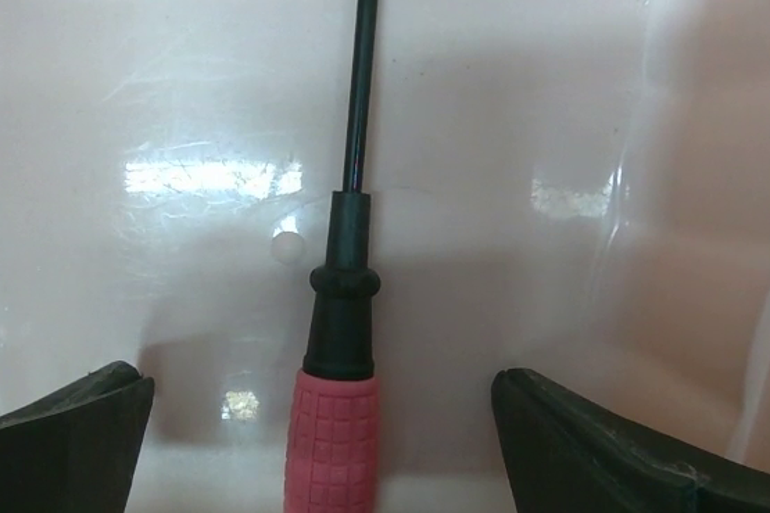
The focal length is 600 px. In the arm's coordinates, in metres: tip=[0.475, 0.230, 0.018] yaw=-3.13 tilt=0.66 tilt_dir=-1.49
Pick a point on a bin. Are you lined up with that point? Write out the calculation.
Bin: at (67, 150)
Going straight down, the gripper lands at: (318, 375)
Gap right in the picture: about -0.057 m
Gap up in the picture: about 0.054 m
Picture right, in the arm's axes = (cos(yaw), sin(yaw)) = (cos(-3.13), sin(-3.13)) = (-1.000, -0.012)
Picture up, in the arm's axes = (-sin(yaw), cos(yaw)) = (0.012, -1.000)
Move = gap right * picture right + gap up * picture up = -0.057 * (-1.000, -0.012) + 0.054 * (0.012, -1.000) = (0.058, -0.053) m
Target = tip + move = (0.475, 0.230) + (0.058, -0.053) = (0.533, 0.177) m
Length of the move = sqrt(0.058^2 + (-0.053)^2) = 0.079 m
Lined up (within 0.02 m)? 0.079 >= 0.02, so no
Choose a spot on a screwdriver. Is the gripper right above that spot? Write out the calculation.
Screwdriver: at (330, 481)
Going straight down, the gripper lands at: (318, 375)
Gap right in the picture: about 0.005 m
Gap up in the picture: about -0.020 m
Picture right, in the arm's axes = (cos(yaw), sin(yaw)) = (cos(-3.13), sin(-3.13)) = (-1.000, -0.012)
Picture up, in the arm's axes = (-sin(yaw), cos(yaw)) = (0.012, -1.000)
Move = gap right * picture right + gap up * picture up = 0.005 * (-1.000, -0.012) + (-0.020) * (0.012, -1.000) = (-0.005, 0.020) m
Target = tip + move = (0.475, 0.230) + (-0.005, 0.020) = (0.470, 0.250) m
Length of the move = sqrt((-0.005)^2 + 0.020^2) = 0.021 m
Lined up (within 0.02 m)? 0.021 >= 0.02, so no
